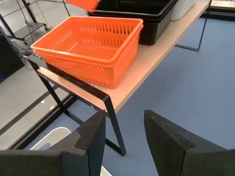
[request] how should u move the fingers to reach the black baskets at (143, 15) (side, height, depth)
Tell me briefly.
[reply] I'd say 43 millimetres right, 81 millimetres up and 185 millimetres forward.
